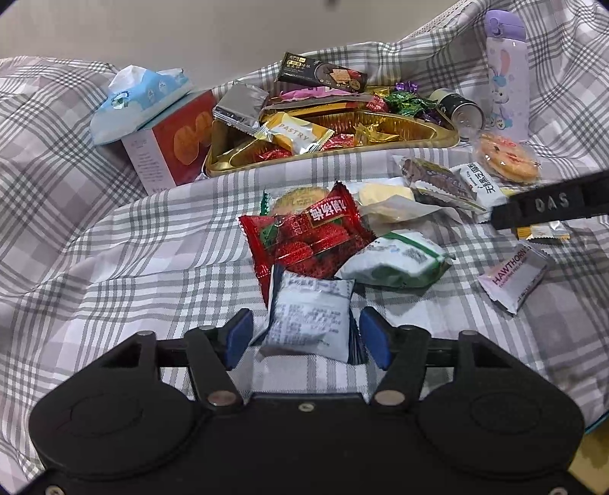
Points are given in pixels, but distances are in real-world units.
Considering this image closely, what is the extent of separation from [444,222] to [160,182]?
1.048ft

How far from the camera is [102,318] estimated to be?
0.620ft

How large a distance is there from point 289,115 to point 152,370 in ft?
0.995

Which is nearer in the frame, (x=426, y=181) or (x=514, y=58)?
(x=426, y=181)

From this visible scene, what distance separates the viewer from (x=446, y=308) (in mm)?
154

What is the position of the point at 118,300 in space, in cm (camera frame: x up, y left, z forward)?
(-4.5, 16.2, 20.1)

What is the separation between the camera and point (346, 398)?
6.1cm

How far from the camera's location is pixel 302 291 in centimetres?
15.3

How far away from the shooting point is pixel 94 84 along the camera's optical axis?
279 millimetres

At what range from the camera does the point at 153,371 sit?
0.066 metres

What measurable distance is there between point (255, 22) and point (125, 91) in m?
0.231

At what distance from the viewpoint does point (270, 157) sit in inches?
11.71

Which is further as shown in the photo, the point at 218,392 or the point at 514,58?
the point at 514,58

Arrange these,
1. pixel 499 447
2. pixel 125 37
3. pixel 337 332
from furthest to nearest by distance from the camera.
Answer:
pixel 125 37
pixel 337 332
pixel 499 447

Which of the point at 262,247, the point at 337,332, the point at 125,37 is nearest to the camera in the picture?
the point at 337,332

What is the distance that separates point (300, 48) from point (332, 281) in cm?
39.7

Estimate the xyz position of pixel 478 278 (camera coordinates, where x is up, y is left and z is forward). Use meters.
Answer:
(-0.020, -0.113, 0.162)

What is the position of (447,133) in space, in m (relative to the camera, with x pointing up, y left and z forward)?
(0.128, -0.156, 0.267)

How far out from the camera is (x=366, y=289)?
176mm

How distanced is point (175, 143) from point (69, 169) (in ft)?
0.465

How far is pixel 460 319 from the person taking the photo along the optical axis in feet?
0.483

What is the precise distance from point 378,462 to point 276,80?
443 millimetres

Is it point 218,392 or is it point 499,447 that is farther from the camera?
point 218,392
